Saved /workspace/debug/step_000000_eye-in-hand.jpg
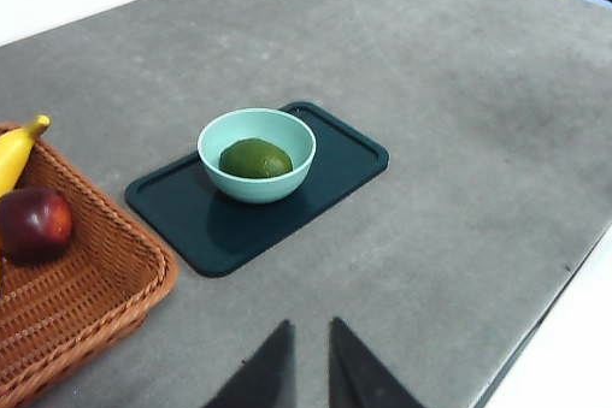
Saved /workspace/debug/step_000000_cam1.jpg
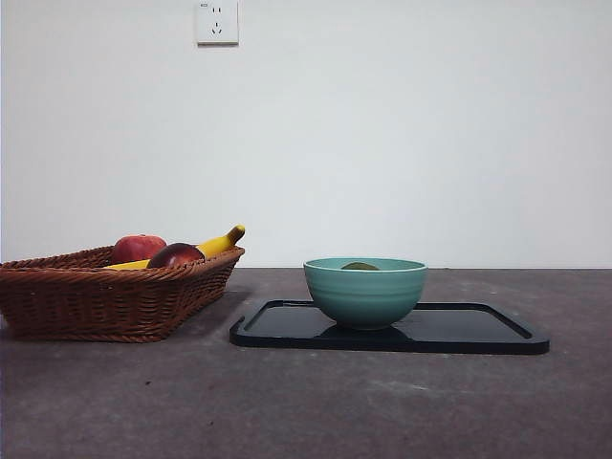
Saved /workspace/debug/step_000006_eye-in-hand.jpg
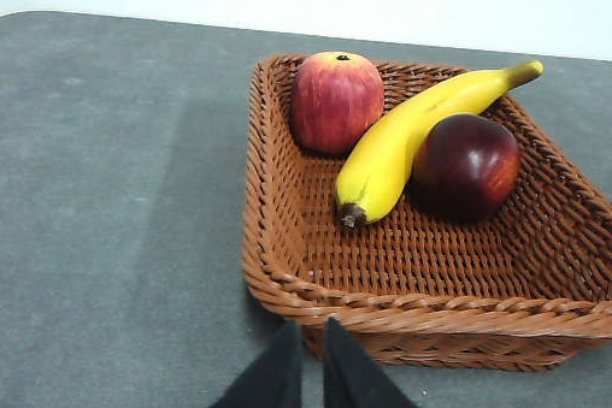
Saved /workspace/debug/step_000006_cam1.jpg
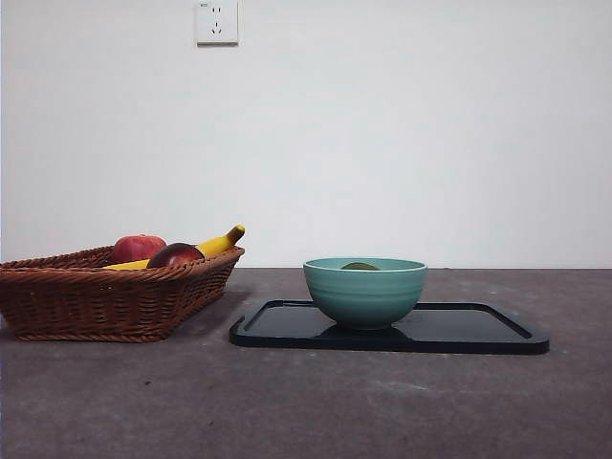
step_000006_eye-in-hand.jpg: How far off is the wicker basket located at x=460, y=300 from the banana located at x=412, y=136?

0.174 m

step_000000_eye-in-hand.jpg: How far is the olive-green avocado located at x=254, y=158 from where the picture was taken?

0.560 m

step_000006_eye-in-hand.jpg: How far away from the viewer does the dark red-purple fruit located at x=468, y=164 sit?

0.328 m

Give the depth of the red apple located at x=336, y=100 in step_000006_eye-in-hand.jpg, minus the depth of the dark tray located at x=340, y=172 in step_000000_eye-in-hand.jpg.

-0.239 m

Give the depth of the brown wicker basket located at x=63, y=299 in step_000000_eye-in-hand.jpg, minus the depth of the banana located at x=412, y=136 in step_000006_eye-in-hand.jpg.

0.105 m

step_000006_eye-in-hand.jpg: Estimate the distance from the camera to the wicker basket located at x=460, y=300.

0.217 m

